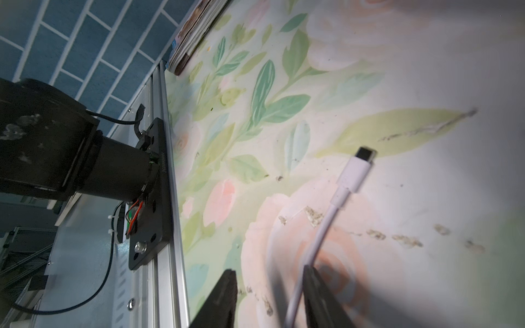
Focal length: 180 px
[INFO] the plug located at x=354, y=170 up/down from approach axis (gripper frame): 42 millimeters up
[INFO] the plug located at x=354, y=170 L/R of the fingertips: Right
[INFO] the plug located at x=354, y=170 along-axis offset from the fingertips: 29 millimeters
